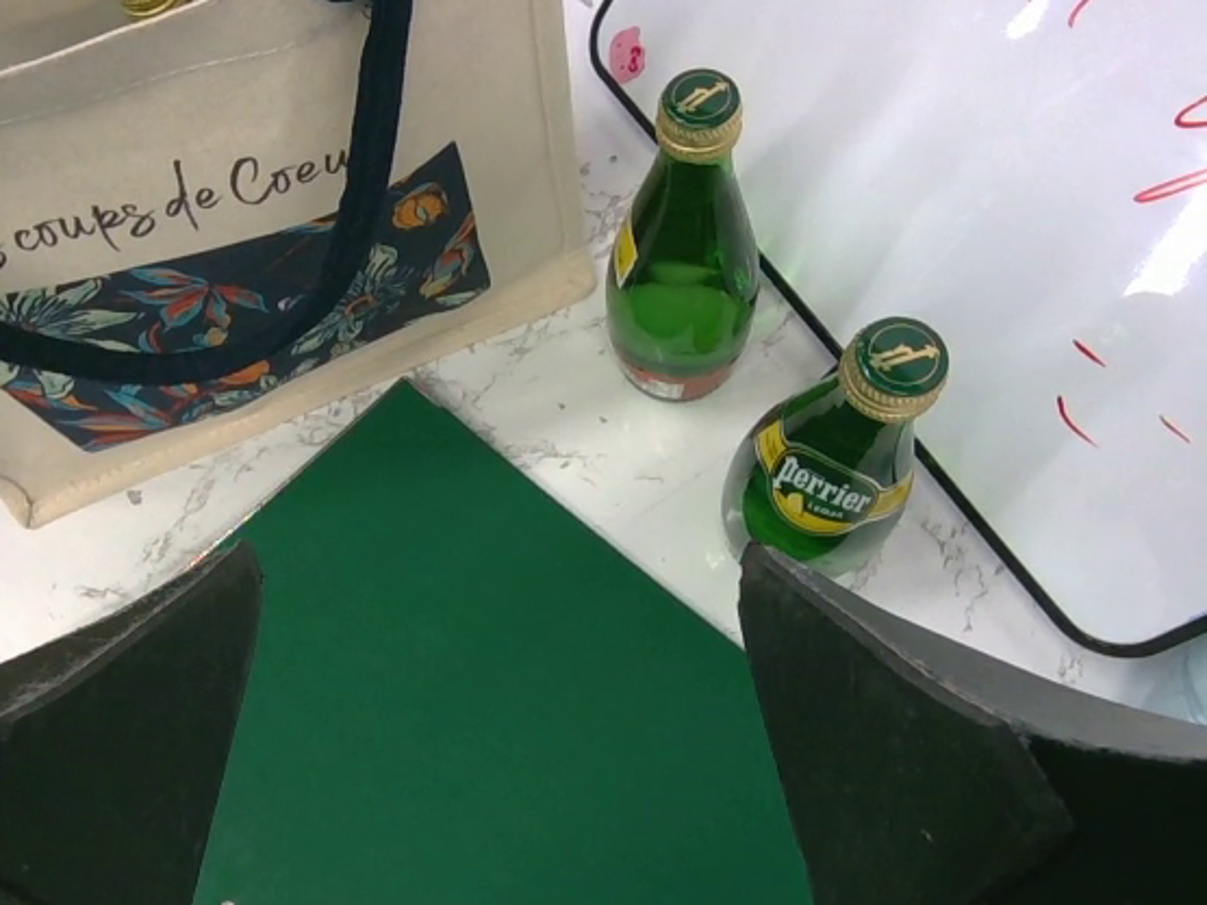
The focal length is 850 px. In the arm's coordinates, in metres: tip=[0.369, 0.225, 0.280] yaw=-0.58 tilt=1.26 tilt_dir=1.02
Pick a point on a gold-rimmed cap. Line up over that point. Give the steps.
Gold-rimmed cap: pixel (697, 109)
Spot straight below the gripper: (562, 711)
Offset right in the image: about 0.058 m
Offset up in the image: about 0.168 m
Image right, in the arm's axes = (cos(yaw), sin(yaw)) = (cos(-0.58), sin(-0.58)) = (0.836, -0.548)
Image up, in the arm's axes = (-sin(yaw), cos(yaw)) = (0.548, 0.836)
Move = offset right * image right + offset up * image up = 0.058 * (0.836, -0.548) + 0.168 * (0.548, 0.836) = (0.141, 0.109) m
New position = tip + move = (0.369, 0.225) + (0.141, 0.109) = (0.510, 0.334) m
Distance to move = sqrt(0.141^2 + 0.109^2) = 0.178 m
Lined up before the move (within 0.02 m)? 0.178 >= 0.02, so no
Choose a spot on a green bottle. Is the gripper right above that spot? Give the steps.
Green bottle: pixel (682, 261)
Spot straight below the gripper: (562, 711)
Offset right in the image: about 0.058 m
Offset up in the image: about 0.158 m
Image right, in the arm's axes = (cos(yaw), sin(yaw)) = (cos(-0.58), sin(-0.58)) = (0.836, -0.548)
Image up, in the arm's axes = (-sin(yaw), cos(yaw)) = (0.548, 0.836)
Move = offset right * image right + offset up * image up = 0.058 * (0.836, -0.548) + 0.158 * (0.548, 0.836) = (0.135, 0.100) m
New position = tip + move = (0.369, 0.225) + (0.135, 0.100) = (0.504, 0.325) m
Distance to move = sqrt(0.135^2 + 0.100^2) = 0.168 m
Lined up (within 0.02 m)? 0.168 >= 0.02, so no
